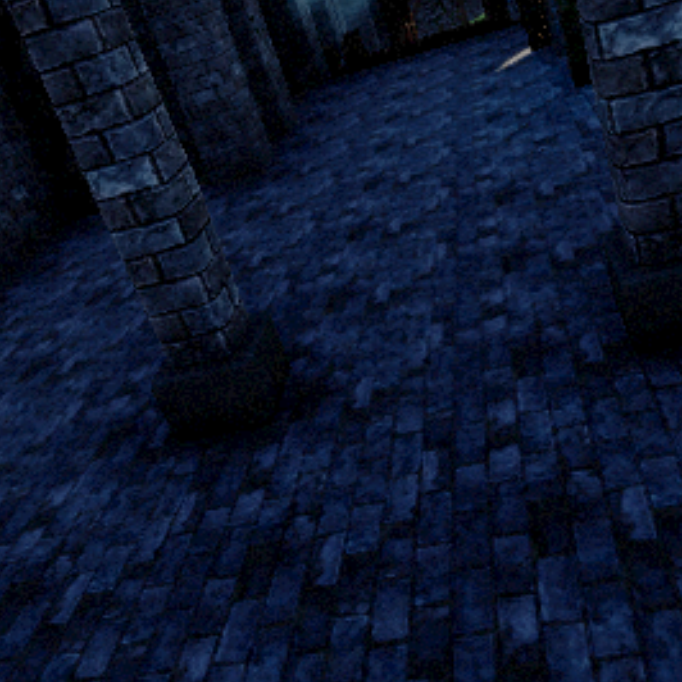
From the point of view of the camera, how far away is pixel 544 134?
9.22m

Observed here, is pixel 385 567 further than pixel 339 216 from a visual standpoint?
No

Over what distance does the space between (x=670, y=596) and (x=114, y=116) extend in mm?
3755

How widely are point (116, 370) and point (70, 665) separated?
328 cm

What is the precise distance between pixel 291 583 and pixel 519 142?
21.4 ft

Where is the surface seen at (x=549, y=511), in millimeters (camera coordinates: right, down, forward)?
(1010, 804, 4045)

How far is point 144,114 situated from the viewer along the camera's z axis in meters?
4.76

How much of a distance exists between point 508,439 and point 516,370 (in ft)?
2.28

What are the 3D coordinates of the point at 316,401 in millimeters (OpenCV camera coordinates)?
(-164, 384, 5630)

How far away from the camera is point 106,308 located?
8.59 metres

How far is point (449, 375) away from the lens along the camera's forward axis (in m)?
5.38

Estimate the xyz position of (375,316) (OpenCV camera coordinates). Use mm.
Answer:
(274, -217, 6463)

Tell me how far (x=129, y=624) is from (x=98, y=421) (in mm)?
2363

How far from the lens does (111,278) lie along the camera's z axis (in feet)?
31.1

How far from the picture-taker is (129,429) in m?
6.12

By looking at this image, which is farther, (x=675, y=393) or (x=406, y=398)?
(x=406, y=398)

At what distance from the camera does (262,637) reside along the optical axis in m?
3.95

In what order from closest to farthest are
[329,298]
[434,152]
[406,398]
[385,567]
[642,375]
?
[385,567] → [642,375] → [406,398] → [329,298] → [434,152]

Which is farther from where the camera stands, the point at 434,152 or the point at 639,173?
the point at 434,152

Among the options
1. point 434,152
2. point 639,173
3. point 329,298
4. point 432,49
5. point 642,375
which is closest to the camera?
point 639,173

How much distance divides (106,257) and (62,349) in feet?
8.54

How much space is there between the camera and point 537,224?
23.1 feet

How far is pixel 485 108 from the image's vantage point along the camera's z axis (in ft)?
35.8
